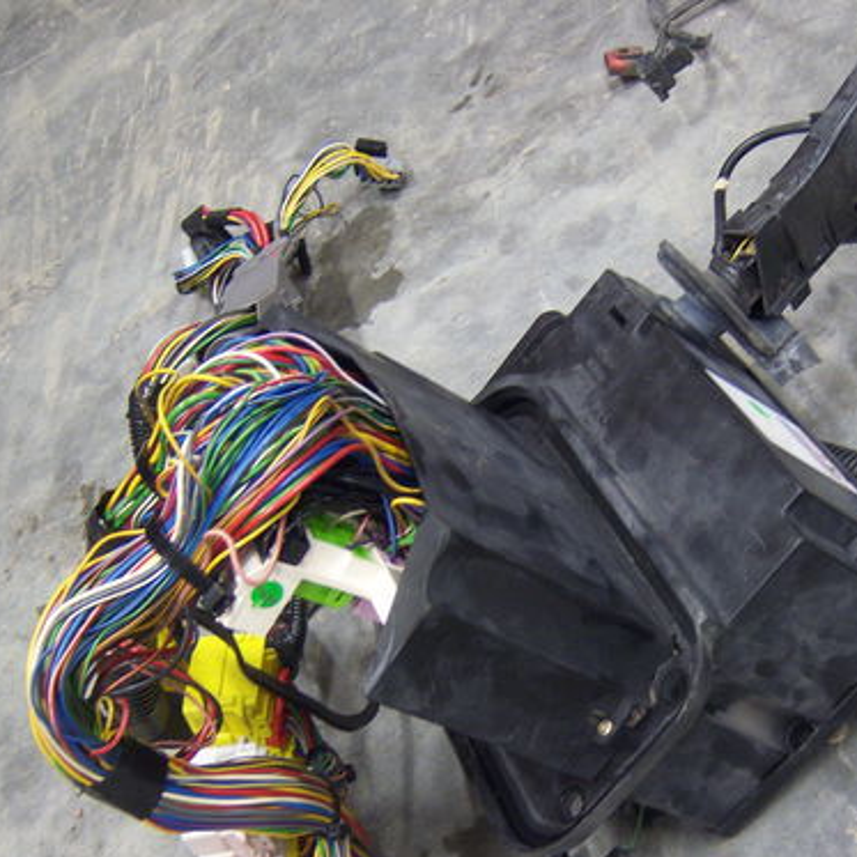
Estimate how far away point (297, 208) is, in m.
0.88
